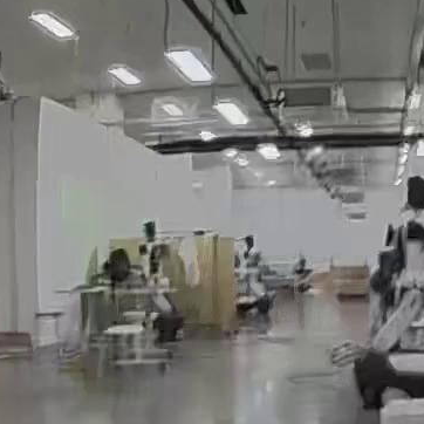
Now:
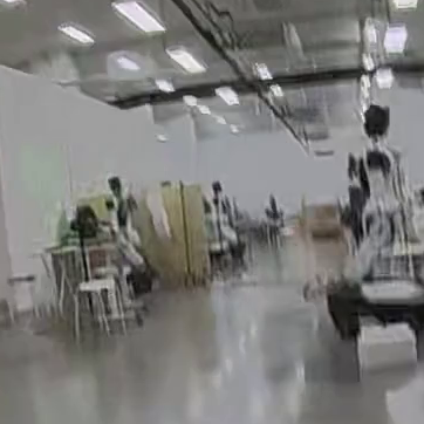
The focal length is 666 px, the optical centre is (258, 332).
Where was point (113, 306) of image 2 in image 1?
[136, 350]
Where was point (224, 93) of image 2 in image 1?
[265, 147]
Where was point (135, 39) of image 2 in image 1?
[182, 86]
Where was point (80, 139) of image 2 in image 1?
[118, 180]
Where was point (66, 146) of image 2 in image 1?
[103, 185]
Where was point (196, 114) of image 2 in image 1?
[234, 165]
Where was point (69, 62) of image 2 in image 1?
[115, 103]
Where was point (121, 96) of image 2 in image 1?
[163, 141]
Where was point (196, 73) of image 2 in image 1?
[239, 125]
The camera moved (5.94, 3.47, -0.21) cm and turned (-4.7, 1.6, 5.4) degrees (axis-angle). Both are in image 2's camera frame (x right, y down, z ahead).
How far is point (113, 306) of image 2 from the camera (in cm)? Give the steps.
Same point in image 1: (136, 350)
Lens distortion: small
Corrected for the turn = (136, 350) rotated by (4.7, -1.6, -5.4) degrees = (116, 308)
Shift in x = 116 − 113 = 3 px, too small to triangulate
Depth ≈ 619.6 cm
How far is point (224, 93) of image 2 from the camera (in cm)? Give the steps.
Same point in image 1: (265, 147)
Lens distortion: too large to triangulate
Depth ≈ 793.6 cm
